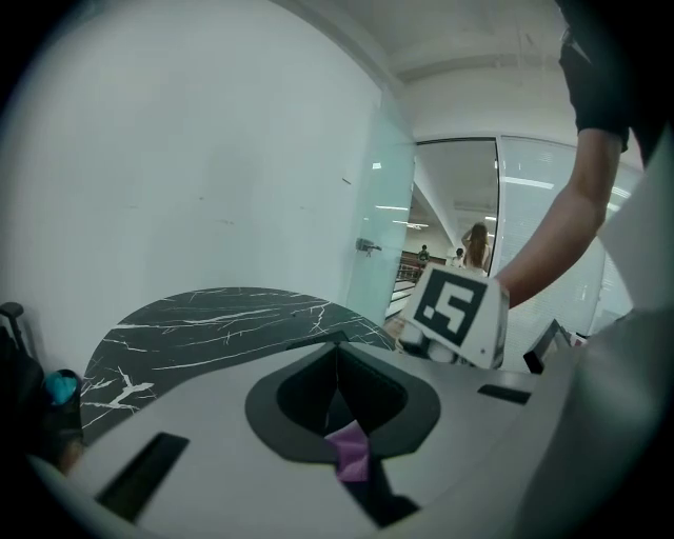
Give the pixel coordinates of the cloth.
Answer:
[352,453]

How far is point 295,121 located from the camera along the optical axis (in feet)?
2.09

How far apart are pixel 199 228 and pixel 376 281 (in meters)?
1.34

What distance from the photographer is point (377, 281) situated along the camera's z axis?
1449 millimetres

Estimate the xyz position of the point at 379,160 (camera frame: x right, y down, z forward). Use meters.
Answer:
(0.351, -0.876, 1.132)

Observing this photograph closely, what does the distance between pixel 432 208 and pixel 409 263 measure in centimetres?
136.1

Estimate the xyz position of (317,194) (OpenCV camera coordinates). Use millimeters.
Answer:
(-108, -418, 853)

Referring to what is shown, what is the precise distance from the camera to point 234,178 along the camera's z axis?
0.55 metres

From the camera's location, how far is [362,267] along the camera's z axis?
127.0 cm

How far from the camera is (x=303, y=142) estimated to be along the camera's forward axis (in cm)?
70.8

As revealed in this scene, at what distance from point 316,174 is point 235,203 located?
46.7 cm

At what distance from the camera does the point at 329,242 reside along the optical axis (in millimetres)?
987

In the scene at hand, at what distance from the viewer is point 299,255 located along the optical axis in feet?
2.84

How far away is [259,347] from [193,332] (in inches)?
7.06

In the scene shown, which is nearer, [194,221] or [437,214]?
[194,221]

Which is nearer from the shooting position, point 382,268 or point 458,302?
point 458,302

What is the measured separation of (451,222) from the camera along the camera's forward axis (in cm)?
324.7

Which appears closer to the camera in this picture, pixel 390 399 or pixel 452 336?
pixel 390 399
